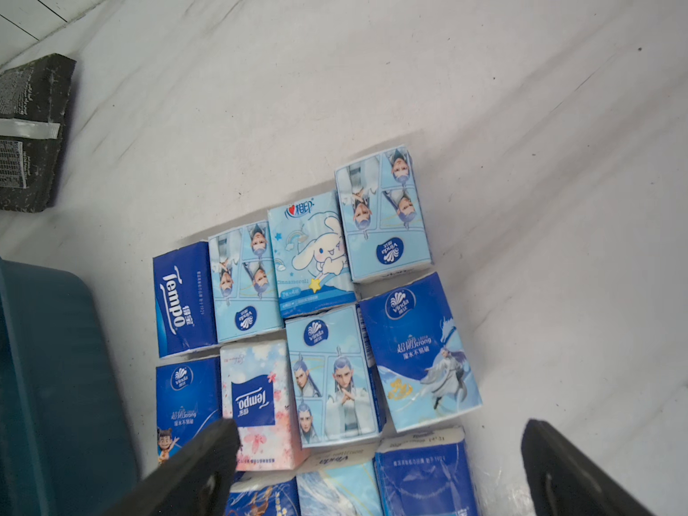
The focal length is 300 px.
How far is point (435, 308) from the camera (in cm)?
17.4
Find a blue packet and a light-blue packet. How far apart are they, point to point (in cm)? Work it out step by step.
Blue packet: at (378, 195), depth ≈ 19.1 cm
Light-blue packet: at (247, 315), depth ≈ 20.4 cm
Gap across the image ≈ 11.6 cm
Depth gap = 20.4 - 19.1 = 1.3 cm
Straight-line distance = √(gap across the image² + depth gap²) = √(11.6² + 1.3²) = 11.7 cm
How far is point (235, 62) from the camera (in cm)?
27.4
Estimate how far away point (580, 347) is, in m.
0.18
